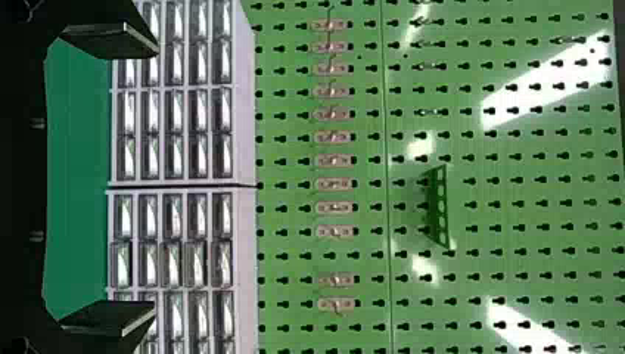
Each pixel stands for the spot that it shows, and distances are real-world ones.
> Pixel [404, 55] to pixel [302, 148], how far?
approx 11.7 inches
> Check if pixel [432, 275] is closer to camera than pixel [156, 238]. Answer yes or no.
No.
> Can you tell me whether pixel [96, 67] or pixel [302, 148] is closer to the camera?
Should be pixel [96, 67].
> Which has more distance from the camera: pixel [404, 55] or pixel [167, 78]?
I think pixel [404, 55].
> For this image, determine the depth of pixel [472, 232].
Roughly 25.9 inches from the viewpoint.
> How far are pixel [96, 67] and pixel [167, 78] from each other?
Close to 4.3 inches.
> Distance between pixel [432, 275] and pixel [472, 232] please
roughly 4.8 inches
